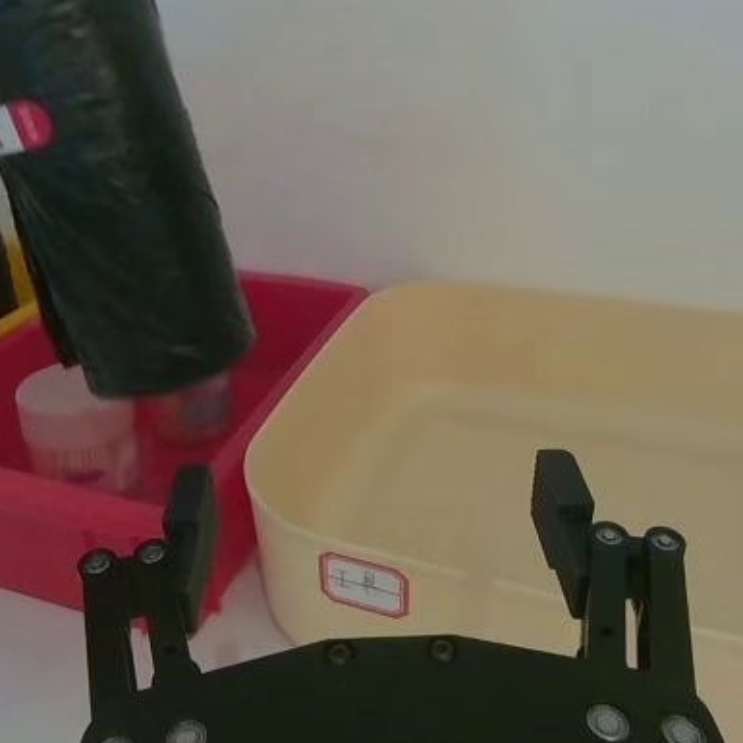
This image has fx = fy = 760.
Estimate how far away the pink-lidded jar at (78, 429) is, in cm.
32.2
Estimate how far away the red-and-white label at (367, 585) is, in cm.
25.9
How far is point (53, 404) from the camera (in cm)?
32.8
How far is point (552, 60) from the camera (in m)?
0.406
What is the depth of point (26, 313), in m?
0.442
